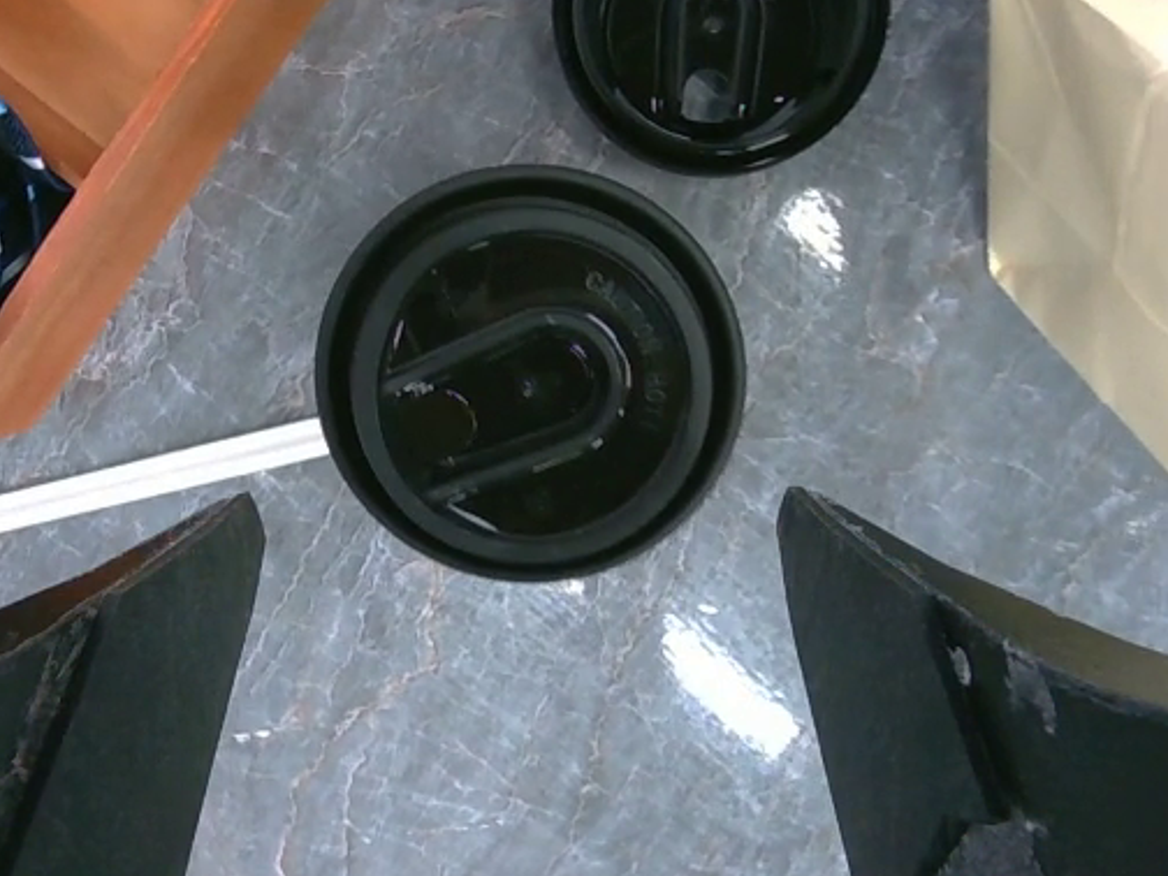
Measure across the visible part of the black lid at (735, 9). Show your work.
True size ≈ 8.9 cm
Edge pixels: (555, 9), (888, 9)
Apparent size = 888 - 555 = 333 px
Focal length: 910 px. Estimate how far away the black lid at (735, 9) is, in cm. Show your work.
Depth = focal length × true size / apparent size = 910 × 8.9 / 333 = 24.3 cm
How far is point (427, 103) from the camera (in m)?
0.27
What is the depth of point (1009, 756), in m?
0.08
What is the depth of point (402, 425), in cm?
17.8
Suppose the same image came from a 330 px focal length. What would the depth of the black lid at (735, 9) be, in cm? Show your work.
Depth = focal length × true size / apparent size = 330 × 8.9 / 333 = 8.8 cm
